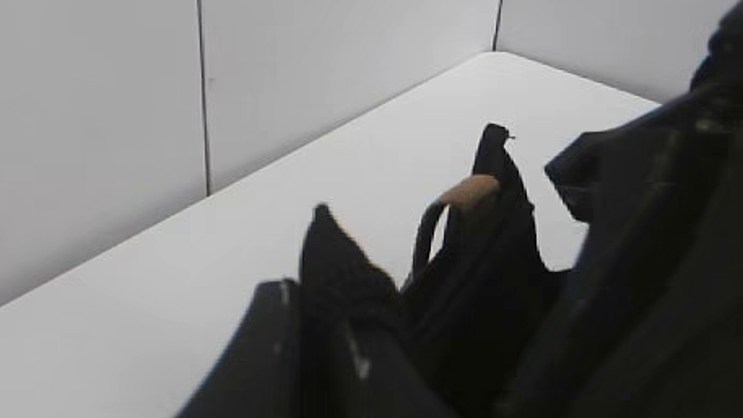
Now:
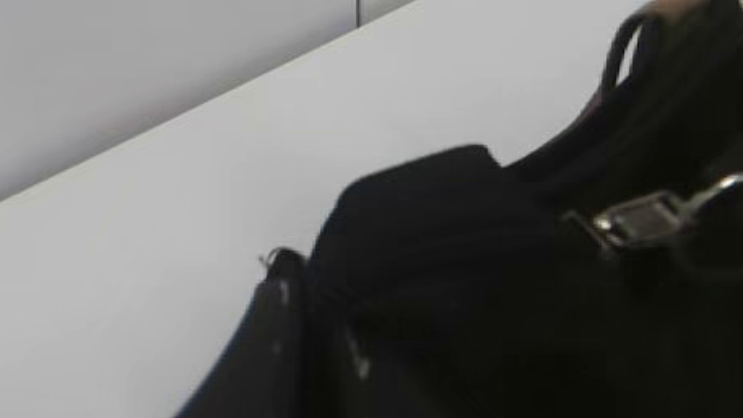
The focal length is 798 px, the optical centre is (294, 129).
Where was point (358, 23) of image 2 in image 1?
[208, 191]
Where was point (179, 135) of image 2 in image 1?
[23, 316]
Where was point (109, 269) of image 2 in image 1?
out of view
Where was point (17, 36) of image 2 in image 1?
out of view
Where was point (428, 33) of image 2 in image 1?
[277, 198]
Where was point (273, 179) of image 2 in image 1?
[121, 358]
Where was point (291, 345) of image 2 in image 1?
on the gripper
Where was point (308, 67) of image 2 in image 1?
[159, 237]
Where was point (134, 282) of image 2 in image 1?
out of view
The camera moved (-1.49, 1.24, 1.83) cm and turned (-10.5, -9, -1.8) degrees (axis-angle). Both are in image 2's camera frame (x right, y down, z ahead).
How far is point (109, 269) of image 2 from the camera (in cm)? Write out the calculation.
In image 1: out of view, so can't triangulate
Estimated depth ≈ 43.4 cm
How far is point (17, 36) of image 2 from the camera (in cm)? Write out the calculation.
In image 1: out of view, so can't triangulate
Estimated depth ≈ 44.3 cm
